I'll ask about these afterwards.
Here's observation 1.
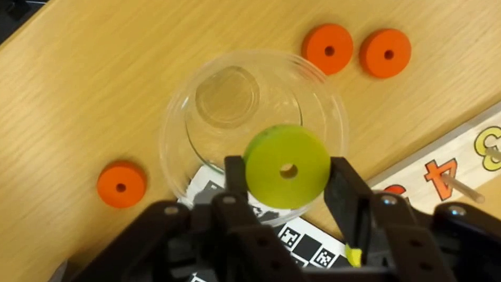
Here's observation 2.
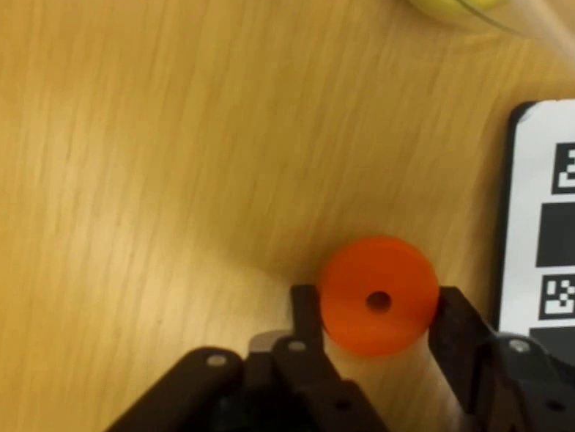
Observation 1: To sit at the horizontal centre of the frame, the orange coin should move right.
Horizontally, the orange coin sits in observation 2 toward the right.
